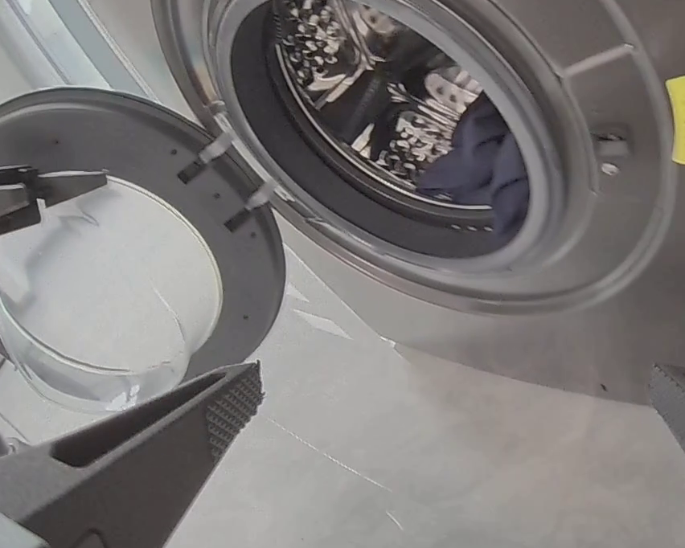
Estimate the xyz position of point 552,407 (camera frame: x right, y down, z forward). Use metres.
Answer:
(0.292, 0.210, 0.566)

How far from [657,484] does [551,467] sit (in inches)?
5.62

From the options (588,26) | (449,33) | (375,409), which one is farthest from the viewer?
(375,409)

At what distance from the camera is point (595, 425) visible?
1.680 ft

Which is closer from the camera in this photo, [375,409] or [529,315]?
[529,315]

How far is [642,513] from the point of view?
41.2 centimetres

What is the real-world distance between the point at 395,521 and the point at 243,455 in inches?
15.04

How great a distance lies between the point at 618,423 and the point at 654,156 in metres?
0.473

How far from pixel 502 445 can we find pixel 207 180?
53.0 cm

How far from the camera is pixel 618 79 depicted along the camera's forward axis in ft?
0.470

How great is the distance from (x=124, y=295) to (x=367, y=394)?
0.469 meters

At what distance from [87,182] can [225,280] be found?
0.191 metres

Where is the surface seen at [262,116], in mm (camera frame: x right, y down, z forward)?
(-84, -151, 397)

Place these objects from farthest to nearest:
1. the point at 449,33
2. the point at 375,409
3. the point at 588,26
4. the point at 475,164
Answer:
the point at 375,409
the point at 475,164
the point at 449,33
the point at 588,26

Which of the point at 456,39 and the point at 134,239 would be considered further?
the point at 134,239

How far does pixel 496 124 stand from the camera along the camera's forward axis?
1.166 ft

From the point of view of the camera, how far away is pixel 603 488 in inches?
18.16

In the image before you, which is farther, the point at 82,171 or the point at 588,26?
the point at 82,171

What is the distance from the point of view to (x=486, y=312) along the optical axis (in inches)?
17.68

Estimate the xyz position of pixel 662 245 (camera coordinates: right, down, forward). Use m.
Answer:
(0.195, -0.008, 0.212)

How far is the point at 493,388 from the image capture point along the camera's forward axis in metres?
0.647

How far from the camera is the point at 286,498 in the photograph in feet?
2.480

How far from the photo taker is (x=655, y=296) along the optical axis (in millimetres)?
259
